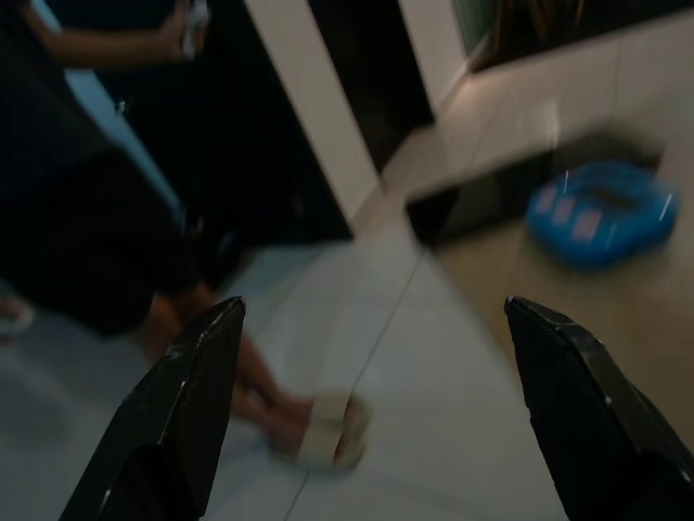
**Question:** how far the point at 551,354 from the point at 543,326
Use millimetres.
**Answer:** Approx. 7 mm.

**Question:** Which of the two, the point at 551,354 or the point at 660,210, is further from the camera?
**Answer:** The point at 660,210.

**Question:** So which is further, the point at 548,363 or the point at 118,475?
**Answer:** The point at 548,363.

